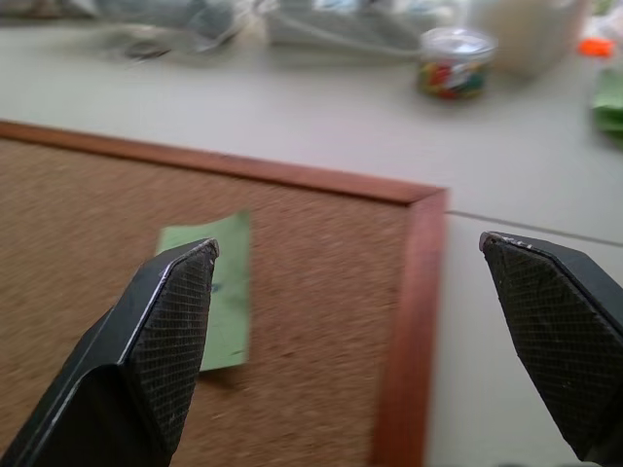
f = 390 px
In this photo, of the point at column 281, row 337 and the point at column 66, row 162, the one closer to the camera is the point at column 281, row 337.
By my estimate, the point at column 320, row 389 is 14.1 centimetres from the camera.
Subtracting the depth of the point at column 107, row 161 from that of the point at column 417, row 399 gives -10.4 centimetres.
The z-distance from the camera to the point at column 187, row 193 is 21.9 centimetres.
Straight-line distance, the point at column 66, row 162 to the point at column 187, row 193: 9.3 centimetres.
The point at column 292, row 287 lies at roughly 17.3 centimetres from the camera.
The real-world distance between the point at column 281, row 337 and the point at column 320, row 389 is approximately 2.7 centimetres.
